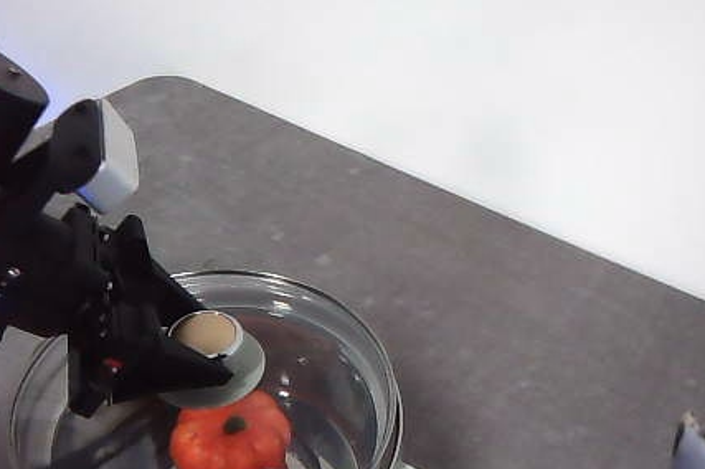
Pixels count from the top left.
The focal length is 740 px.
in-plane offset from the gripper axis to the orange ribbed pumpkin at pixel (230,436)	Left 12.6 centimeters, down 20.0 centimeters.
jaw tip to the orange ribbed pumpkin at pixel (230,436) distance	40.2 centimeters.
